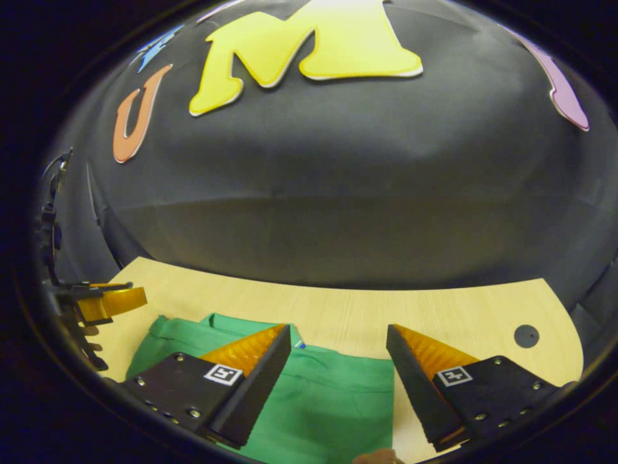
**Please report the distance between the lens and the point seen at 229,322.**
That's 27.2 centimetres.

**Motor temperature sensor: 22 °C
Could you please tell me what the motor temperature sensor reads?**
22 °C

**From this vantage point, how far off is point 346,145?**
The camera is 21.0 centimetres from point 346,145.

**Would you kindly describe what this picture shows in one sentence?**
A fisheye view shows two black and orange gripper jaws over a green cloth on a pale wooden tabletop, with a dark backdrop behind bearing large colourful letters.

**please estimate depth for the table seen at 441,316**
Looks like 22.7 centimetres.

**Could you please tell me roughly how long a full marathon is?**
About 42.2 kilometres

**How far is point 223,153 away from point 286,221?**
14.6 centimetres or so.

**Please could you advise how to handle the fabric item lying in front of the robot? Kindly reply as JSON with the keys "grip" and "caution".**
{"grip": "pinch an edge or fold gently", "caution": "lift slowly so it does not snag or bunch up"}

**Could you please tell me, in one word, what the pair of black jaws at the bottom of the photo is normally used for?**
Grasping

